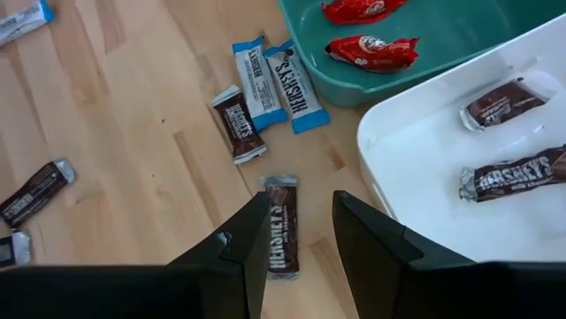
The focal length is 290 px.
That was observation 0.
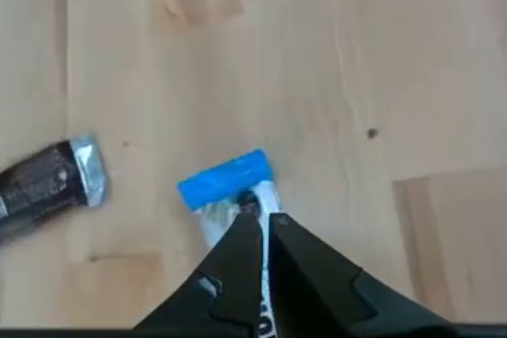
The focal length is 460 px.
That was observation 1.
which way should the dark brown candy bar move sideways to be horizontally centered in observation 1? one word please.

right

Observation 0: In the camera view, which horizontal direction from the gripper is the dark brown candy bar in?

right

